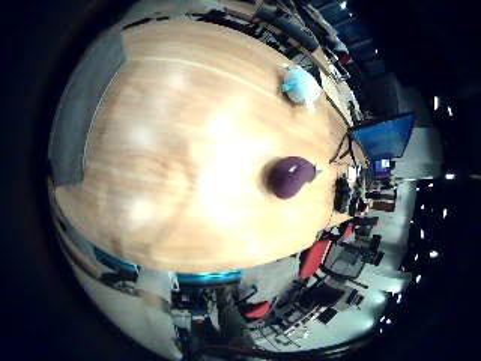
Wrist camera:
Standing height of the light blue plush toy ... 84mm
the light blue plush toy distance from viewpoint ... 253mm
